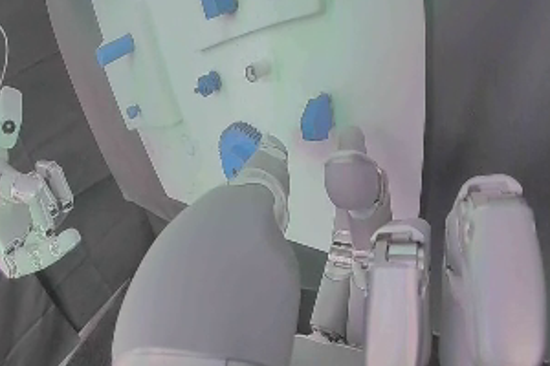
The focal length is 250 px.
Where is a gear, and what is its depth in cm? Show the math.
Pixel: (239, 147)
Edges: (221, 164), (250, 126)
Size in pixels = √((250 − 221)² + (164 − 126)²) = 48 px
Actual size ≈ 4.0 cm
Distance from the camera = focal length × actual size ÷ size in pixels = 250 × 4.0 ÷ 48 = 20.8 cm
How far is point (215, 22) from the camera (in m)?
0.150
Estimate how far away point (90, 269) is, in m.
0.955
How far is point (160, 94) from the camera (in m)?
0.223
